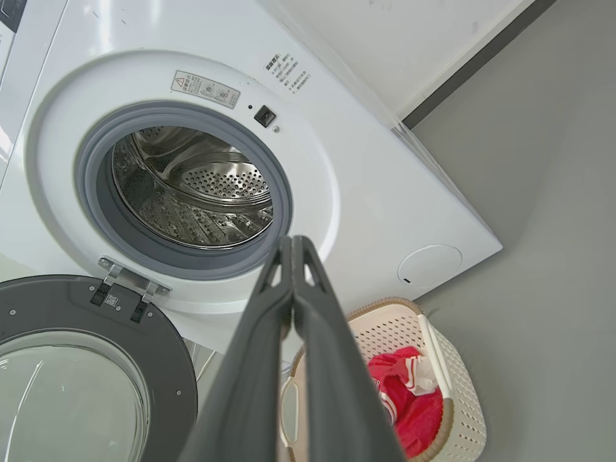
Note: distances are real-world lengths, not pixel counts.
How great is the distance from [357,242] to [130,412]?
48.3 centimetres

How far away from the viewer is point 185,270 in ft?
1.981

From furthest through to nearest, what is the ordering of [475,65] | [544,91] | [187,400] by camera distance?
[475,65] → [544,91] → [187,400]

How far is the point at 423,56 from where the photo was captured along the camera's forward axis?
2.967 ft

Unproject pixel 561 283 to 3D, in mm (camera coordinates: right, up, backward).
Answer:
(393, -82, -509)

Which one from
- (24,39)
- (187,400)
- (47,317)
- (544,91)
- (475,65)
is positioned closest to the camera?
(24,39)

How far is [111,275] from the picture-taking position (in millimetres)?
569

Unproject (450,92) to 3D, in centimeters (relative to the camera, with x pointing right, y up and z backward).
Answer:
(42.5, 41.6, -96.6)

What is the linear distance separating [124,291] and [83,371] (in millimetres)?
145

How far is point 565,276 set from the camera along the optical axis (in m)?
0.509

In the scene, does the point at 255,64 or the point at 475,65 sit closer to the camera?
the point at 255,64

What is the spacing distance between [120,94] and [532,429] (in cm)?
71.0

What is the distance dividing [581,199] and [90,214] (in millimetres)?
832

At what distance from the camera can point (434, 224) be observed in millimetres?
529

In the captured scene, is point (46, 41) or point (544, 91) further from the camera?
point (544, 91)

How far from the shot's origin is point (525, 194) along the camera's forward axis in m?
0.634

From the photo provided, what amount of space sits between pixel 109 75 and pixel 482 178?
737 mm

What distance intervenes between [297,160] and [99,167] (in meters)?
0.307

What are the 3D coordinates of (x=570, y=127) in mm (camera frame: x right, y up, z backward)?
(511, 202, -632)

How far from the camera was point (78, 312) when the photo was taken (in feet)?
1.662

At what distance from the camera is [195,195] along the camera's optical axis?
919 mm

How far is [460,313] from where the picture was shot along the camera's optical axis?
1.986 feet

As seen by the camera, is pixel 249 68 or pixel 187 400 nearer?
pixel 249 68
